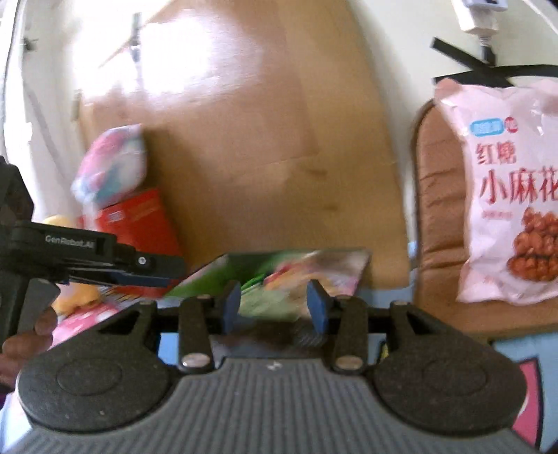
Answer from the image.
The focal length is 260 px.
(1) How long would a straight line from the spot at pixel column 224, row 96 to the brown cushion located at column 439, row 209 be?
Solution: 356 millimeters
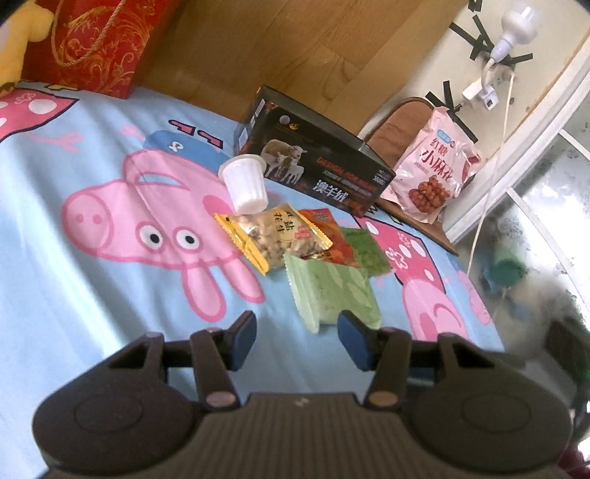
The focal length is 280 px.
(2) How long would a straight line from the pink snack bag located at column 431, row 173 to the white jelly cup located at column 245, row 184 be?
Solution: 421 millimeters
